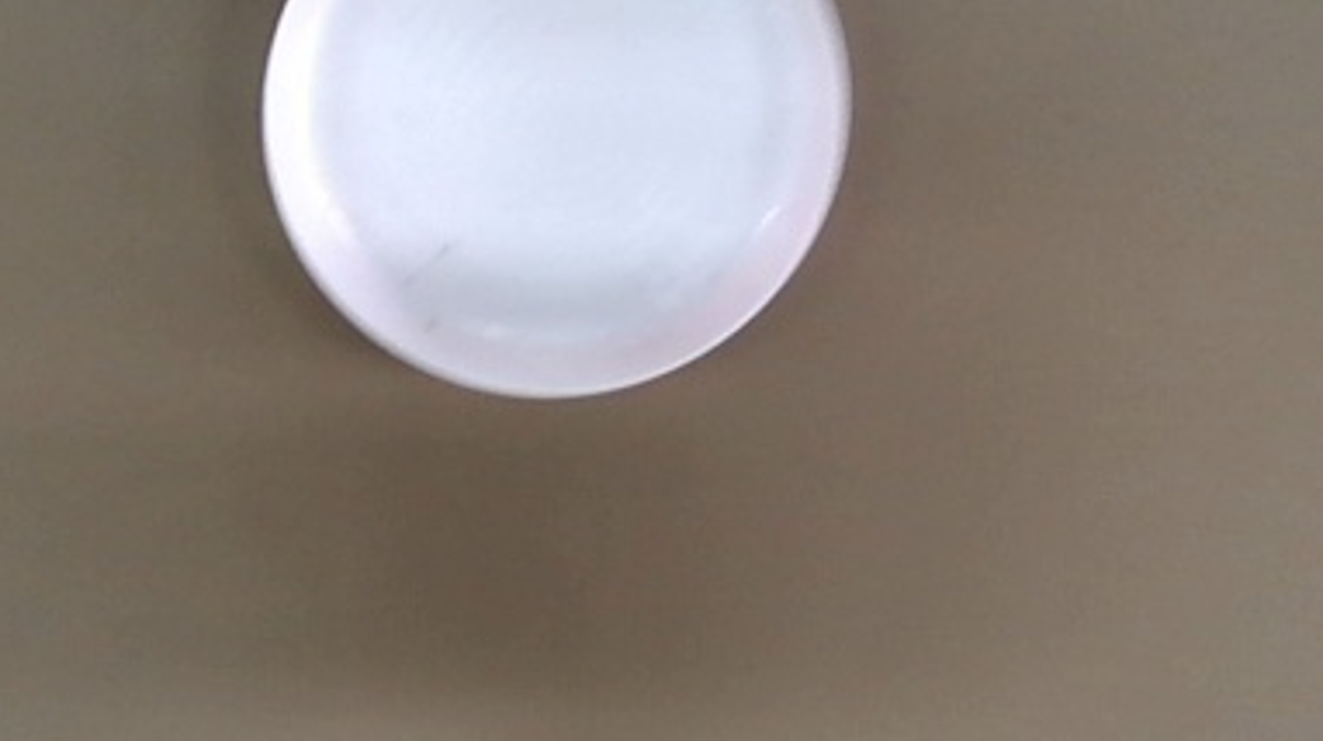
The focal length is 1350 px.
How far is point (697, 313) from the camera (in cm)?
46.6
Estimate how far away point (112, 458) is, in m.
0.480
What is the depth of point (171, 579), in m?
0.502
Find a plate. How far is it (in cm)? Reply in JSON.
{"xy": [562, 67], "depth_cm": 43.5}
